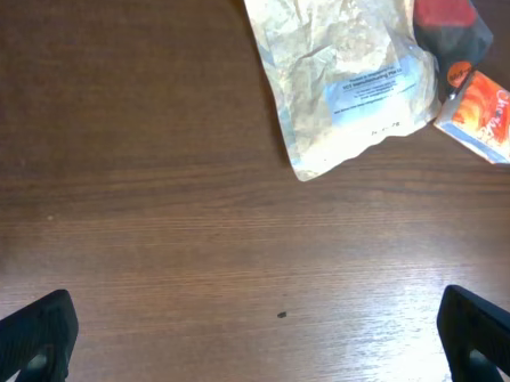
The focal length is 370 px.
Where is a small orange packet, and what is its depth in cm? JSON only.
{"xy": [485, 118], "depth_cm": 31.0}
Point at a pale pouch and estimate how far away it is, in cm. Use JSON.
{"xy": [348, 67], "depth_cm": 28.5}
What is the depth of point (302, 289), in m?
0.325
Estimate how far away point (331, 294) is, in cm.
33.0
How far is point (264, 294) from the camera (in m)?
0.319
